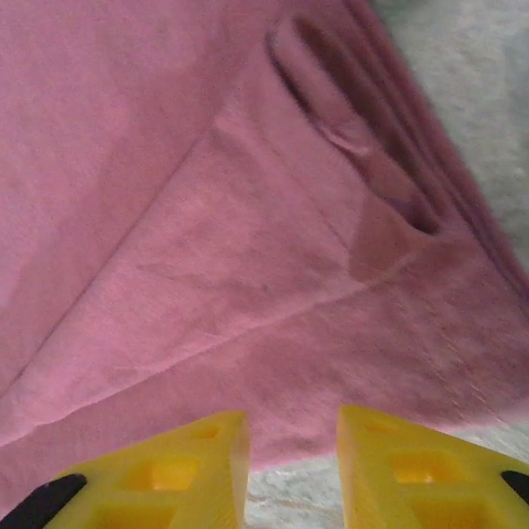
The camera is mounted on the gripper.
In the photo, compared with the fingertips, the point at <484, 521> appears lower.
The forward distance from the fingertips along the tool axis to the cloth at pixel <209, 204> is 4.7 centimetres.
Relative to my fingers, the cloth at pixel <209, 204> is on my left.
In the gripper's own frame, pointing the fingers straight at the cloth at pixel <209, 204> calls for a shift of 2.3 centimetres to the left and 3.6 centimetres up.
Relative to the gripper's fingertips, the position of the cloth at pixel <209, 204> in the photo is higher.
